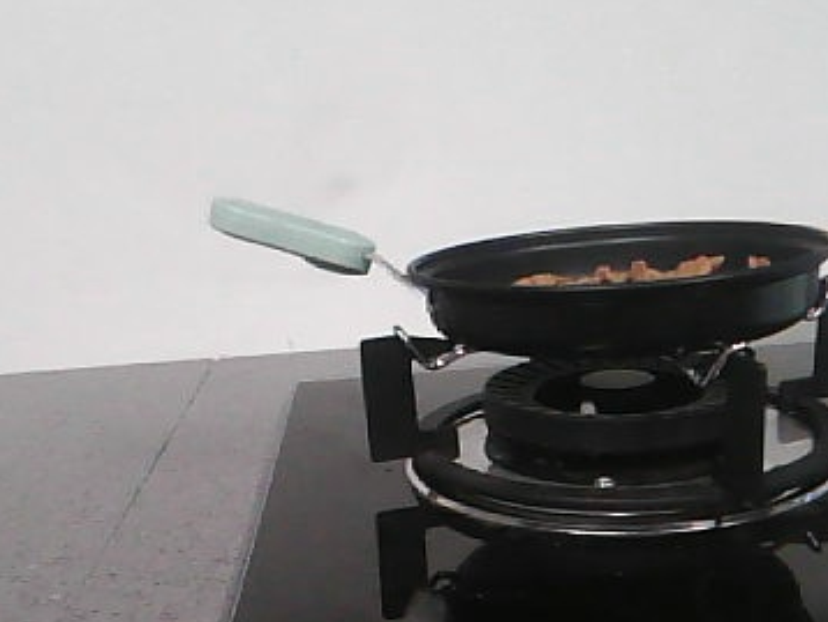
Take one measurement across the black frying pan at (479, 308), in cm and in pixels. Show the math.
Physical span ≈ 14.0 cm
Edge pixels: (428, 302), (820, 278)
Apparent span = √((820 − 428)² + (302 − 278)²) = 393 px
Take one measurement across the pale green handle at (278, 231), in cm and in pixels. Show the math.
Physical span ≈ 6.3 cm
Edge pixels: (211, 211), (371, 259)
Apparent span = √((371 − 211)² + (259 − 211)²) = 167 px
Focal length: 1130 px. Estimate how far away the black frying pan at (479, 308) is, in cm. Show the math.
Depth = focal length × physical span ÷ apparent span = 1130 × 14.0 ÷ 393 = 40.3 cm
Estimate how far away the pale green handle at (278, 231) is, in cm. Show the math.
Depth = focal length × physical span ÷ apparent span = 1130 × 6.3 ÷ 167 = 42.6 cm
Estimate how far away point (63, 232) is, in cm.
70.6
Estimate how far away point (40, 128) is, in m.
0.683
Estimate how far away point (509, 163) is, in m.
0.699
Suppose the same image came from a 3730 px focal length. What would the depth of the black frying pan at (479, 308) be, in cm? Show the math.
Depth = focal length × physical span ÷ apparent span = 3730 × 14.0 ÷ 393 = 132.9 cm
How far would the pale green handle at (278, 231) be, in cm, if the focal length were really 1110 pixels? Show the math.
Depth = focal length × physical span ÷ apparent span = 1110 × 6.3 ÷ 167 = 41.9 cm
